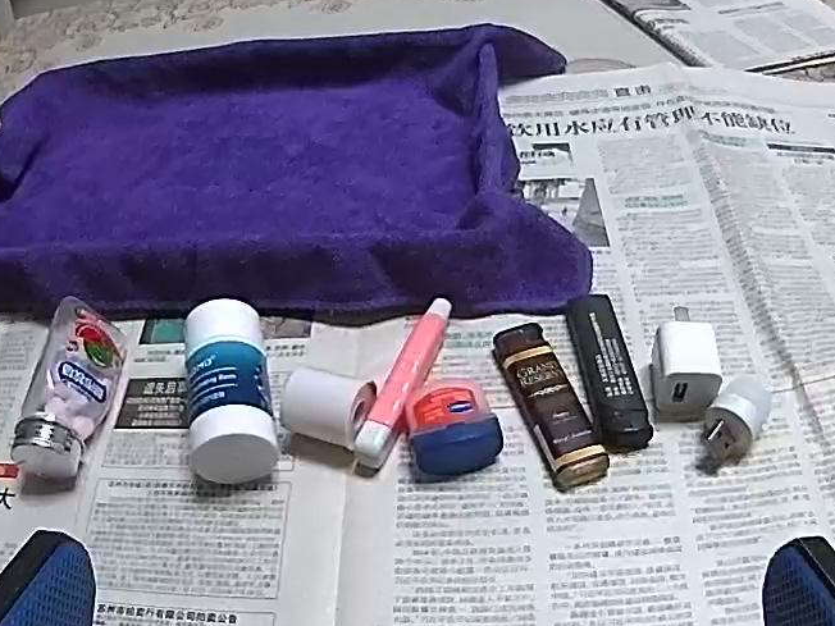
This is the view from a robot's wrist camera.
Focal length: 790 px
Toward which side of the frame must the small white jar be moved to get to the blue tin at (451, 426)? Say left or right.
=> Right
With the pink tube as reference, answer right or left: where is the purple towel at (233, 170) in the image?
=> Left
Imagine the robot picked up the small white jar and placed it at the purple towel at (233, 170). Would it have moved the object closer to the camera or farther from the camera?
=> Farther
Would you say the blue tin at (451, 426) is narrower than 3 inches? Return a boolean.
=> True
